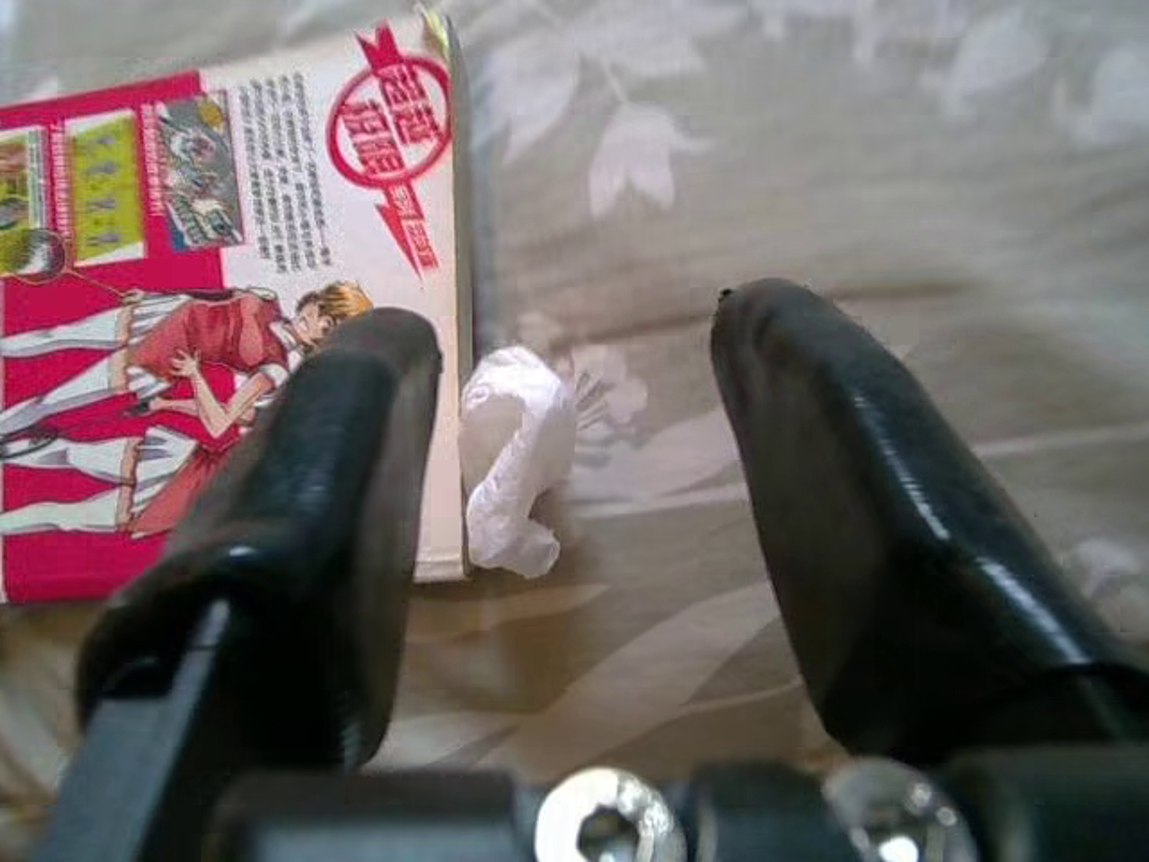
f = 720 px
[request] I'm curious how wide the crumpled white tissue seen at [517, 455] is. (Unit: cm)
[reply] 2.6
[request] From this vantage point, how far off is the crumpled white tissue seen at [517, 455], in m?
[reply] 0.150
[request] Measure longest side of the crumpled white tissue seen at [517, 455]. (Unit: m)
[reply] 0.050
